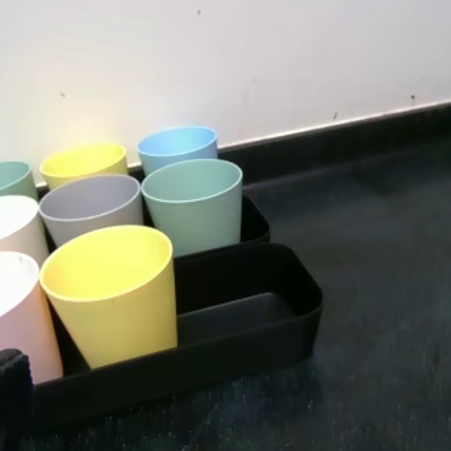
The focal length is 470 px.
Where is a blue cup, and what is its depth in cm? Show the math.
Location: (176, 141)
Edge pixels: (138, 156), (217, 137)
Span in pixels = √((217 − 138)² + (156 − 137)²) = 81 px
Actual span ≈ 7.4 cm
Distance = focal length × actual span / span in pixels = 470 × 7.4 / 81 = 42.9 cm
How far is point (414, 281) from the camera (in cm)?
35.4
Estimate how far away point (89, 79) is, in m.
0.431
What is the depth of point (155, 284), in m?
0.245
